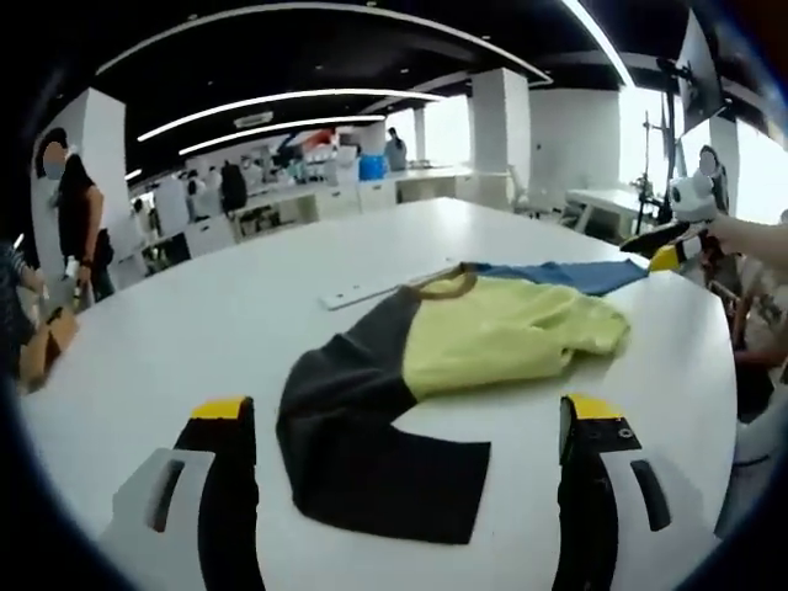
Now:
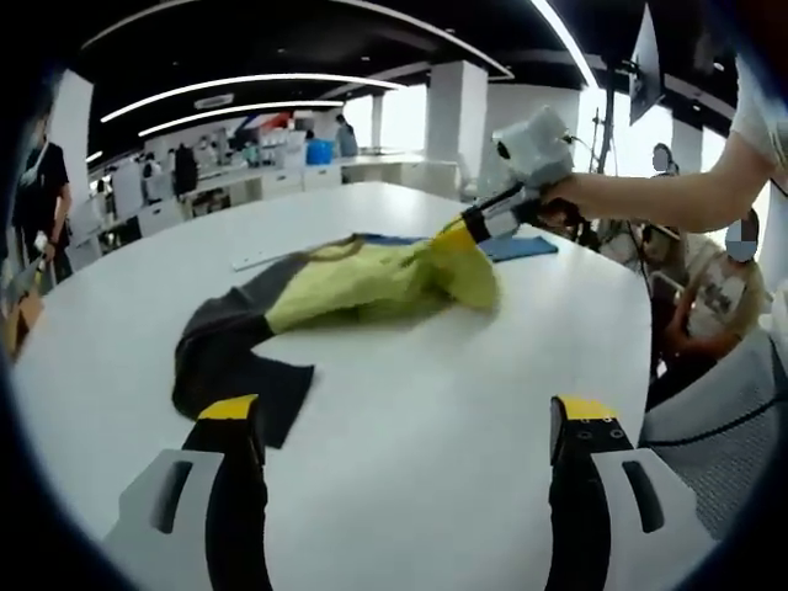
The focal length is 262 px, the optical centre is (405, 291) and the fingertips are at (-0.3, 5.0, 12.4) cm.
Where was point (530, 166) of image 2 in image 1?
[689, 206]
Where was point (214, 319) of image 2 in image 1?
[328, 382]
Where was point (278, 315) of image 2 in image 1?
[418, 376]
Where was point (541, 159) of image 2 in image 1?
[697, 201]
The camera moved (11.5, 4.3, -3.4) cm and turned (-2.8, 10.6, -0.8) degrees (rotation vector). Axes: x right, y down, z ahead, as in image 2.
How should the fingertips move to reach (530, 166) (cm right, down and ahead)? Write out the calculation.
In image 1: (689, 206)
Lens distortion: too large to triangulate
Estimated depth ~ 20.9 cm
Right of the camera ~ 11.9 cm
Down from the camera ~ -11.8 cm
Offset = (right, down, depth) - fingertips = (11.9, -11.8, 20.9) - (-0.3, 5.0, 12.4) = (12.2, -16.8, 8.5) cm
Between the fingers? no
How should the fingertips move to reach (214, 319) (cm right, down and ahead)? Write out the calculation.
In image 1: (328, 382)
Lens distortion: too large to triangulate
Estimated depth ~ 25.6 cm
Right of the camera ~ -23.2 cm
Down from the camera ~ 3.5 cm
Offset = (right, down, depth) - fingertips = (-23.2, 3.5, 25.6) - (-0.3, 5.0, 12.4) = (-22.9, -1.5, 13.2) cm
Between the fingers? no
